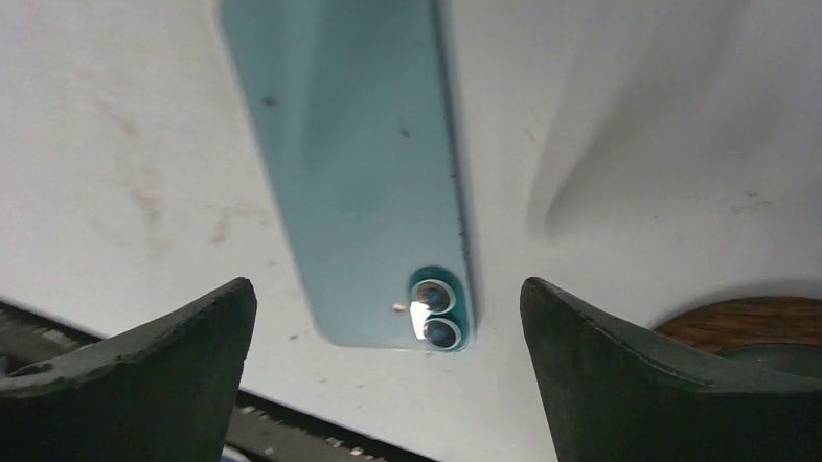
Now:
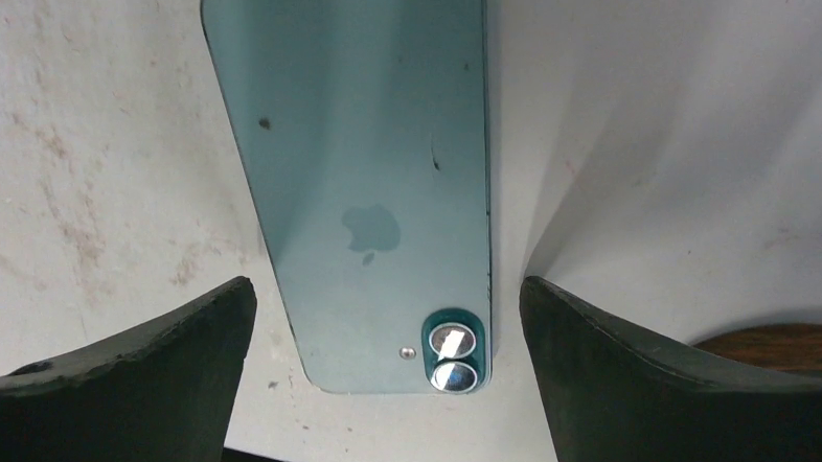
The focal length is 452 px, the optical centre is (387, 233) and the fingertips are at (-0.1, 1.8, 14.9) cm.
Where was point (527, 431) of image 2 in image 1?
[516, 399]
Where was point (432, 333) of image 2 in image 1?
[415, 290]
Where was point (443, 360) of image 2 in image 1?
[428, 316]
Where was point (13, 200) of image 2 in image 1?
[101, 172]
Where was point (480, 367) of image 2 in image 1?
[462, 324]
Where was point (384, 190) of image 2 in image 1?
[364, 157]
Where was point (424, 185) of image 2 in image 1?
[397, 151]
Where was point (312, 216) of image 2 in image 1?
[310, 182]
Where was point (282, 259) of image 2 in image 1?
[291, 221]
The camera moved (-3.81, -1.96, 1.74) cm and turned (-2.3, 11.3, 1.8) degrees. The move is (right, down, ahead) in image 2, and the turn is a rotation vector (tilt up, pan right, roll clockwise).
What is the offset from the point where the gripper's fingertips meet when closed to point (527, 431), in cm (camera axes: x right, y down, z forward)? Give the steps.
Match in image 1: (516, 399)
Lens distortion: small
With the camera's turn undone = (516, 399) rotated by (2.3, -11.3, -1.8) degrees = (427, 371)
Disparity in x = 427 − 527 = -100 px
Pixels from centre = 427 − 387 = 40 px
Depth = (focal length × move right − pixels from centre × move ahead) ÷ disparity = (452 × (-3.81) − 40 × 1.74) ÷ (-100) = (-1722.12 − 69.6) ÷ (-100) = -1791.72 ÷ (-100) = 17.9 cm
Right of the camera = (x − centre x) × depth ÷ focal length = (527 − 387) × 17.9 ÷ 452 = 5.5 cm
Down from the camera = (y − centre y) × depth ÷ focal length = (431 − 233) × 17.9 ÷ 452 = 7.8 cm
Offset = (right, down, depth) − fingertips = (5.5, 7.8, 17.9) − (-0.1, 1.8, 14.9) = (5.6, 6.0, 3.0) cm
If I closed now, would that point be between the fingertips? no
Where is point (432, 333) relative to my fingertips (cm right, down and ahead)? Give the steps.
Match in image 1: (415, 290)
Lens distortion: small
With the camera's turn undone = (415, 290) rotated by (2.3, -11.3, -1.8) degrees = (327, 272)
Disparity in x = 327 − 432 = -105 px
Pixels from centre = 327 − 387 = -60 px
Depth = (focal length × move right − pixels from centre × move ahead) ÷ disparity = (452 × (-3.81) − (-60) × 1.74) ÷ (-105) = (-1722.12 − (-104.4)) ÷ (-105) = -1617.72 ÷ (-105) = 15.4 cm
Right of the camera = (x − centre x) × depth ÷ focal length = (432 − 387) × 15.4 ÷ 452 = 1.5 cm
Down from the camera = (y − centre y) × depth ÷ focal length = (333 − 233) × 15.4 ÷ 452 = 3.4 cm
Offset = (right, down, depth) − fingertips = (1.5, 3.4, 15.4) − (-0.1, 1.8, 14.9) = (1.6, 1.6, 0.5) cm
If I closed now, would that point be between the fingertips? maybe
